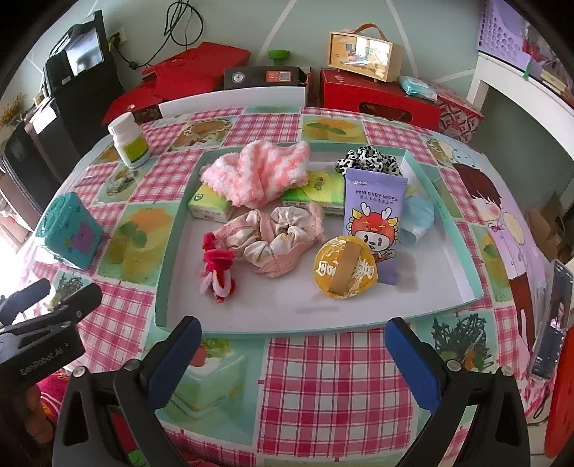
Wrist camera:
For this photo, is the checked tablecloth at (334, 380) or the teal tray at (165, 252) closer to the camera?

The checked tablecloth.

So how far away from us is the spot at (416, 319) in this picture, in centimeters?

16.1 centimetres.

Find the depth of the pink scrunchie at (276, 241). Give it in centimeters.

18.0 centimetres.

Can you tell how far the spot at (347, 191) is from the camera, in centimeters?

19.2 centimetres.

